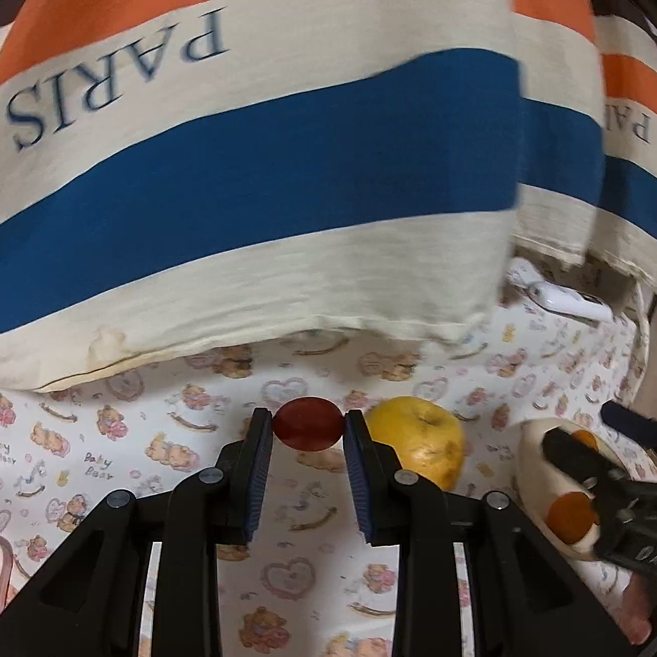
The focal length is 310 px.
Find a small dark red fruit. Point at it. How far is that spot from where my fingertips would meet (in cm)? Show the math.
Where the fingertips would meet: at (303, 418), depth ~ 13.1 cm
Small dark red fruit: at (307, 423), depth ~ 11.8 cm
Ahead = object depth - fingertip depth = 11.8 - 13.1 = -1.3 cm
Right of the fingertips ~ 0.1 cm
Down from the fingertips ~ -0.1 cm
Distance = sqrt(ahead**2 + right**2 + down**2) = sqrt((-1.3)**2 + 0.1**2 + (-0.1)**2) = 1.3 cm
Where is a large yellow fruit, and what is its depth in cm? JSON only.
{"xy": [427, 438], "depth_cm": 18.9}
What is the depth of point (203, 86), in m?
0.099
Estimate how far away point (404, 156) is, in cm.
9.5
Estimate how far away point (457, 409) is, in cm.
28.1
